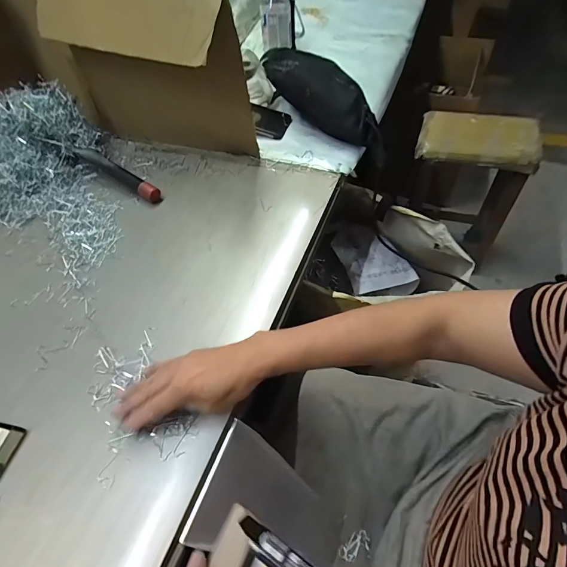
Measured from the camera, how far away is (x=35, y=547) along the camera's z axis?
0.325m

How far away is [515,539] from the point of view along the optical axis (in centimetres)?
22.0

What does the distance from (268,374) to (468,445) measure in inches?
11.34

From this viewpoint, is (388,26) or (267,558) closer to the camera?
(267,558)

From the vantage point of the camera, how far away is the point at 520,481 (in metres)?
0.238

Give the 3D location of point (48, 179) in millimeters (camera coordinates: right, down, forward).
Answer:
(-423, -188, 618)

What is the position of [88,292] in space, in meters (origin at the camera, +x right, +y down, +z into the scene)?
(-0.279, 0.012, 0.492)

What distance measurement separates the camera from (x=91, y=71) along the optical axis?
63.3 centimetres

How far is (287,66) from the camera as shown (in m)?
0.709

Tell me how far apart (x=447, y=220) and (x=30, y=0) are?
1504mm

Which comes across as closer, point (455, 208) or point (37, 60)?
point (37, 60)

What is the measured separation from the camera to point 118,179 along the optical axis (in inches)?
24.25

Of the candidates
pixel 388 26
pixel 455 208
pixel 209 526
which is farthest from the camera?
pixel 455 208

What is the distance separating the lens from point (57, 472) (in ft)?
1.188

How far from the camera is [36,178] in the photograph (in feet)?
2.008

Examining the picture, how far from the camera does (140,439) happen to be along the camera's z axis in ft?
1.210

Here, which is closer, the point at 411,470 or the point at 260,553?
the point at 260,553

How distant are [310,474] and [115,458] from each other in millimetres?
280

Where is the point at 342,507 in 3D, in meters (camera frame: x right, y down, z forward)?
(0.085, 0.322, 0.493)

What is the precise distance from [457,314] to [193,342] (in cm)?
31.7

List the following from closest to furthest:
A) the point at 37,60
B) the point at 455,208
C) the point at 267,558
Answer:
1. the point at 267,558
2. the point at 37,60
3. the point at 455,208

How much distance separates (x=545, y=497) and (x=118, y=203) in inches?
25.78

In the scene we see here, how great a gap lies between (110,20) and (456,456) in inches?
30.21
